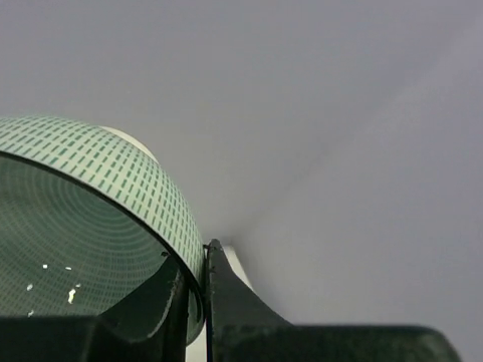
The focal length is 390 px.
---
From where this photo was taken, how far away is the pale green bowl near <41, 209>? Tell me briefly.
168 millimeters.
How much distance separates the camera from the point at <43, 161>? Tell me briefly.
Approximately 96 millimeters.
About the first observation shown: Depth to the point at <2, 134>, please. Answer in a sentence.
I'd say 105 millimeters.
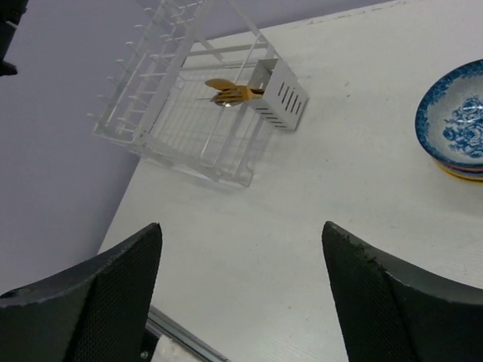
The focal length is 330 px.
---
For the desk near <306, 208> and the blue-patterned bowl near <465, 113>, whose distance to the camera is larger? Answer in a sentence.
The desk, it's more distant.
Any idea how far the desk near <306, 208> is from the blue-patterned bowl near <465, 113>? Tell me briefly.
Close to 262 millimeters.
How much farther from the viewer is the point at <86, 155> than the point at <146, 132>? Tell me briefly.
380 millimeters.
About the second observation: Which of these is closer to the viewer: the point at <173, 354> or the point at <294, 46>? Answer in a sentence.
The point at <173, 354> is closer to the camera.
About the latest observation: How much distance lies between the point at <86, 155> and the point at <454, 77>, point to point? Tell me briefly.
815 millimeters or so.
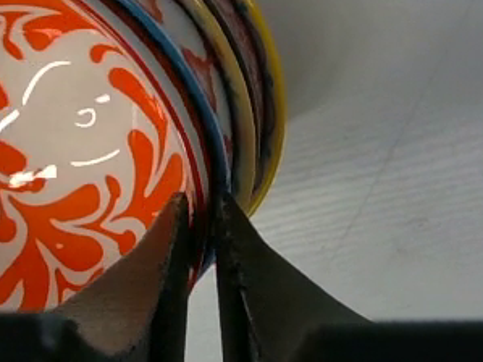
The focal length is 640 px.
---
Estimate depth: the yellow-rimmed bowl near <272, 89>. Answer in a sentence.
It's 181 millimeters away.
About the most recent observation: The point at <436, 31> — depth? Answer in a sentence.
It's about 207 millimeters away.
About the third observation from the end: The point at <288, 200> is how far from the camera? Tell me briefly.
Depth: 826 millimeters.
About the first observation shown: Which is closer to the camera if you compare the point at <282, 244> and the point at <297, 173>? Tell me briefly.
Going with the point at <297, 173>.
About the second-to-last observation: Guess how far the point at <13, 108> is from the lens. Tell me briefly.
Depth: 729 millimeters.
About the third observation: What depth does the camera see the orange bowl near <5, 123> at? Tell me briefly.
192 millimeters from the camera.
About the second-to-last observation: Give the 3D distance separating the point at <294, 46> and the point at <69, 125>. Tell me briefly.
Roughly 576 millimeters.
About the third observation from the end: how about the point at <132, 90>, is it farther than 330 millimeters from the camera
Yes
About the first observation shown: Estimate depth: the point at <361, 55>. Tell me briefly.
555 millimeters, roughly.
